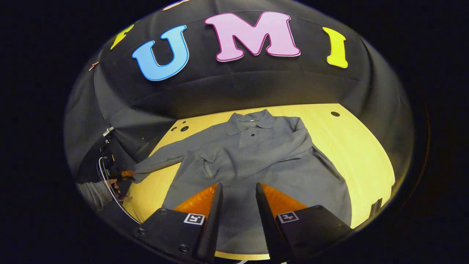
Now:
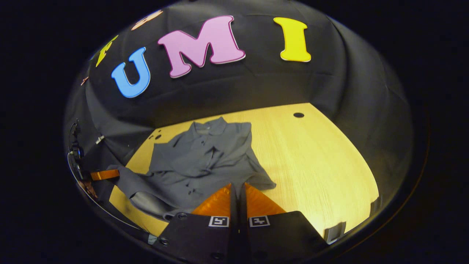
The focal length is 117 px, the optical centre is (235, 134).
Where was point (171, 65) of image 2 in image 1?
[220, 48]
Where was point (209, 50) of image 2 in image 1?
[266, 40]
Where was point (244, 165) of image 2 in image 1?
[310, 158]
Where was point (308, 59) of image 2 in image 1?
[346, 66]
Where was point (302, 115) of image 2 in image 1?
[338, 114]
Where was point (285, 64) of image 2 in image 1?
[329, 67]
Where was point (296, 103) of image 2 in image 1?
[328, 103]
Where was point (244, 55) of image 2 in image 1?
[299, 53]
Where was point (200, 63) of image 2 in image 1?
[256, 52]
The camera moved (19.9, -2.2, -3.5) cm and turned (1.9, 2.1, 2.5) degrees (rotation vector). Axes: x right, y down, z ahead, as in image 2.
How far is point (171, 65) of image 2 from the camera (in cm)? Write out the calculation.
In image 1: (220, 48)
Lens distortion: too large to triangulate
Estimated depth ≈ 38.8 cm
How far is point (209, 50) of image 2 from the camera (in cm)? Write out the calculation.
In image 1: (266, 40)
Lens distortion: too large to triangulate
Estimated depth ≈ 35.4 cm
